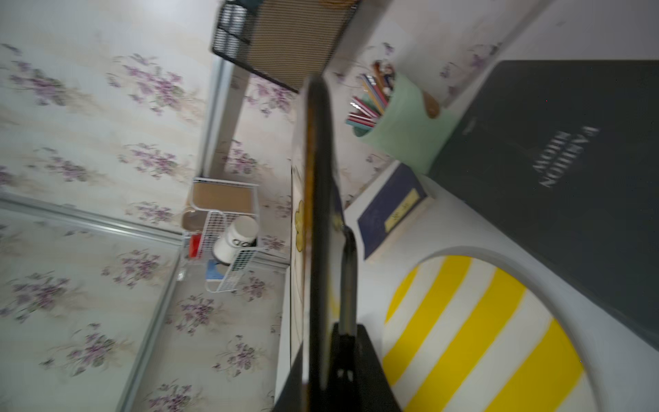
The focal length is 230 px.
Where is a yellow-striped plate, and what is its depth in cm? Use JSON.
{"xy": [479, 351], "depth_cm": 27.0}
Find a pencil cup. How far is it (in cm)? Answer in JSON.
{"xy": [408, 135], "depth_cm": 34.9}
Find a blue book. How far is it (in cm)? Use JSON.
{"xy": [401, 199], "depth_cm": 45.3}
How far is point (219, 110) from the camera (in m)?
0.449
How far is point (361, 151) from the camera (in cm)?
58.0
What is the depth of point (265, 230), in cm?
84.7
